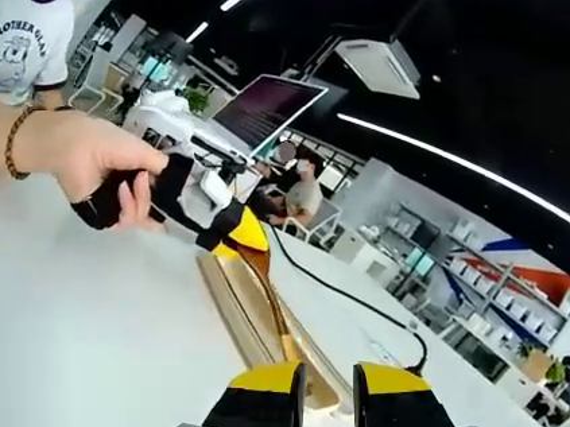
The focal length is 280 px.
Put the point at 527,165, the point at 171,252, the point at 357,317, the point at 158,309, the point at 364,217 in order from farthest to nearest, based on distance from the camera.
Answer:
1. the point at 364,217
2. the point at 527,165
3. the point at 357,317
4. the point at 171,252
5. the point at 158,309

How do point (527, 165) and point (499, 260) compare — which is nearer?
point (527, 165)

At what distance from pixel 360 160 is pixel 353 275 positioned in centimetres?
529.5

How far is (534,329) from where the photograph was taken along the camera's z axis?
2.86 m

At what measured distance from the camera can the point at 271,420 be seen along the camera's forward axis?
69 mm

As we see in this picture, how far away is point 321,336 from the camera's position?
0.35 metres

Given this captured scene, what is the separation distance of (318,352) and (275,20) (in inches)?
181.79

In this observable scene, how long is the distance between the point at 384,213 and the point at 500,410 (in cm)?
523.5

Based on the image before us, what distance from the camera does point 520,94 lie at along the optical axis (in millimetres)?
1925

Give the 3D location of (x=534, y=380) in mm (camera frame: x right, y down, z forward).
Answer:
(2170, 1484, 1459)

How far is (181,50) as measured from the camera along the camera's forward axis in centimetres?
336.7

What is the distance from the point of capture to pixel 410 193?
17.533 feet

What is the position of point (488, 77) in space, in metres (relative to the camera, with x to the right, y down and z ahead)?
(1.990, -1.471, 2.121)

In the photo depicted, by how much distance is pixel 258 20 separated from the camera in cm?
389.6

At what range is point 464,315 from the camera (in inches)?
151.55

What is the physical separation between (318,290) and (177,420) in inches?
16.86

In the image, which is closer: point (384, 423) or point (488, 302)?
point (384, 423)

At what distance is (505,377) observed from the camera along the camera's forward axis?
64.07 inches

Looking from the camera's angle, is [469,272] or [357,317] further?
[469,272]

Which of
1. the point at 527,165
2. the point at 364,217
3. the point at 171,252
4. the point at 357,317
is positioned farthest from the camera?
the point at 364,217

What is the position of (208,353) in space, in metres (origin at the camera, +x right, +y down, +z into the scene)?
(-0.064, 0.108, 0.200)

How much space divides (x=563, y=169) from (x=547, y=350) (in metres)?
2.81

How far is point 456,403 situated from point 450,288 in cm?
480.9
